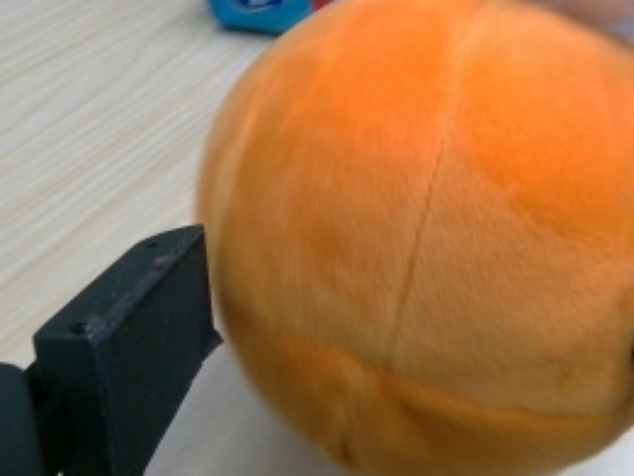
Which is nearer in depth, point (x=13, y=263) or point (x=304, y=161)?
Point (x=304, y=161) is in front.

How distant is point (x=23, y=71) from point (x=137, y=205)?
My estimate is 133 mm.

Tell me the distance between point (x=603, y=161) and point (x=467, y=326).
That's roughly 34 mm.

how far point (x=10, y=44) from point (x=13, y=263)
It comes to 173 mm.

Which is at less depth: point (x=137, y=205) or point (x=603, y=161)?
Closer: point (x=603, y=161)

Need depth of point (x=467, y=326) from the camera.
85 mm, roughly.

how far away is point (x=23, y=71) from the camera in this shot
Approximately 297 mm.

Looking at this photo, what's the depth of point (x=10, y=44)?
Depth: 316 mm.

